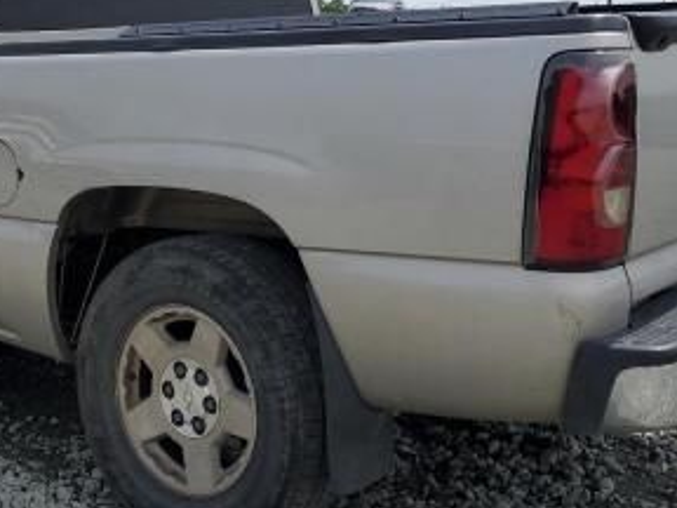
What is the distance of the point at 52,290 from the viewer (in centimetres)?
329

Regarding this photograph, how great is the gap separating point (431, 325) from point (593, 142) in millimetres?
545

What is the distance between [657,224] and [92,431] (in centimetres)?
163

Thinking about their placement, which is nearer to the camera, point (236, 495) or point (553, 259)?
point (553, 259)

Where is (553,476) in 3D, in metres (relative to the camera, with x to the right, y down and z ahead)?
(0.67, 0.69, 3.68)

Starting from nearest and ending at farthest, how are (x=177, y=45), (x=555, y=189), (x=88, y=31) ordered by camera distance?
(x=555, y=189), (x=177, y=45), (x=88, y=31)

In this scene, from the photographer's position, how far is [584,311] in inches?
96.9

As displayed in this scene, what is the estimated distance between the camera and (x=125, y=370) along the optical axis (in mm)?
3132

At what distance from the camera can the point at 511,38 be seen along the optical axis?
245 centimetres

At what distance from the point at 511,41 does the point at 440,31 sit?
17cm

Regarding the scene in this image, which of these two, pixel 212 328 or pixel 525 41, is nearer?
pixel 525 41

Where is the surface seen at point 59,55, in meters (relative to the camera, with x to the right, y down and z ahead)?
(-0.79, -0.57, 3.13)

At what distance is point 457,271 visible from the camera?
2.56 m

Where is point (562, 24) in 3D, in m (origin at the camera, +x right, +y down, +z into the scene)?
(0.47, -0.48, 2.42)

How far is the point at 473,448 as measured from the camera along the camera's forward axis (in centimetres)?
387

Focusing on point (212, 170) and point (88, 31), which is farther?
point (88, 31)

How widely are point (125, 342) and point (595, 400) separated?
129 centimetres

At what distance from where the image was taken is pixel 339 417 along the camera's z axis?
2851mm

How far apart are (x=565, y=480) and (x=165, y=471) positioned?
4.25 ft

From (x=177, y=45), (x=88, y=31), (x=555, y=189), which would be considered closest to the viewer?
(x=555, y=189)

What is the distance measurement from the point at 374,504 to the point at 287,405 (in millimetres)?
766

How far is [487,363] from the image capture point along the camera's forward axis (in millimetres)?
2586

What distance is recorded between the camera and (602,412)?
2469mm
